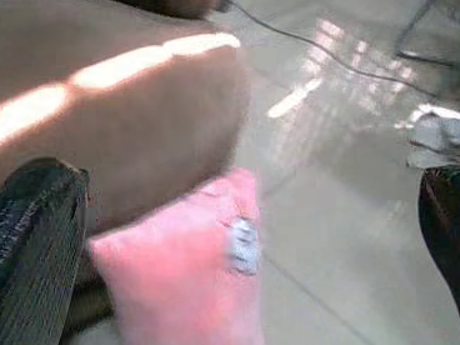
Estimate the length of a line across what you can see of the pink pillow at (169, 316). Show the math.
Actual span ≈ 20.0 cm
Edges: (120, 330), (260, 293)
Apparent span = √((260 − 120)² + (330 − 293)²) = 145 px
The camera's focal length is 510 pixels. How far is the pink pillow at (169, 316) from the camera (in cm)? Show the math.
Distance = focal length × actual span / apparent span = 510 × 20.0 / 145 = 70.3 cm
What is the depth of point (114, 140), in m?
0.64
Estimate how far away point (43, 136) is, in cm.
60.5
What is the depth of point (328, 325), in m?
0.96
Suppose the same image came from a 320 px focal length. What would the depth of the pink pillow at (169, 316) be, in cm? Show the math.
Distance = focal length × actual span / apparent span = 320 × 20.0 / 145 = 44.1 cm
